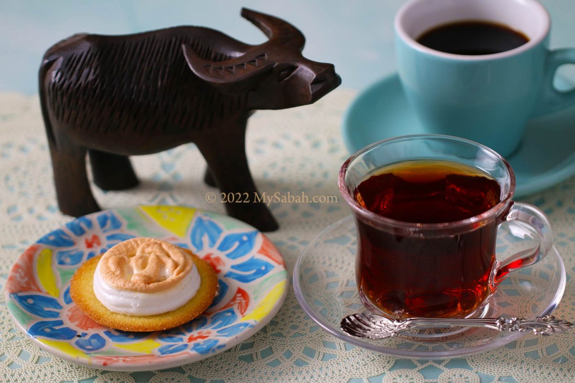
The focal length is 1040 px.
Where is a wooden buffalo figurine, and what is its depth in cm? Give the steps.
Pixel: (170, 103)
Edge pixels: (46, 128), (333, 73)
Size in the image = √((333 − 46)² + (128 − 73)²) = 292 px
Actual size ≈ 14.8 cm
Depth = focal length × actual size ÷ size in the image = 1040 × 14.8 ÷ 292 = 52.7 cm
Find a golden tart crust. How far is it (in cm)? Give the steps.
Pixel: (147, 321)
Edge pixels: (73, 301), (213, 299)
Size in the image = √((213 − 73)² + (301 − 299)²) = 140 px
Actual size ≈ 6.5 cm
Depth = focal length × actual size ÷ size in the image = 1040 × 6.5 ÷ 140 = 48.3 cm
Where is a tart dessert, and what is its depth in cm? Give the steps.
Pixel: (143, 286)
Edge pixels: (70, 289), (216, 283)
Size in the image = √((216 − 70)² + (289 − 283)²) = 146 px
Actual size ≈ 6.8 cm
Depth = focal length × actual size ÷ size in the image = 1040 × 6.8 ÷ 146 = 48.4 cm
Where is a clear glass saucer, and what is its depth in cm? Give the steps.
Pixel: (344, 298)
Edge pixels: (295, 289), (560, 298)
Size in the image = √((560 − 295)² + (298 − 289)²) = 265 px
Actual size ≈ 12.3 cm
Depth = focal length × actual size ÷ size in the image = 1040 × 12.3 ÷ 265 = 48.3 cm
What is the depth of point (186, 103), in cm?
52.1
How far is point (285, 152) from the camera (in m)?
0.628
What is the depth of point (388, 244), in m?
0.455
